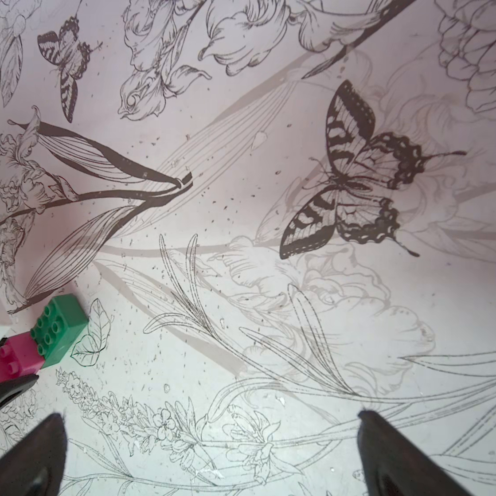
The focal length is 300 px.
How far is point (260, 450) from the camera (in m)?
0.187
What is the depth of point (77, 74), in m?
0.262
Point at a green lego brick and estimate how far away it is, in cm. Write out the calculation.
Pixel: (63, 320)
Edges: (38, 352), (77, 301)
Size in the image = sqrt((77 - 38)**2 + (352 - 301)**2) = 64 px
Real size ~ 5.5 cm
Distance from the camera = focal length * real size / size in the image = 300 * 5.5 / 64 = 25.8 cm
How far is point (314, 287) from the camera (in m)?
0.167
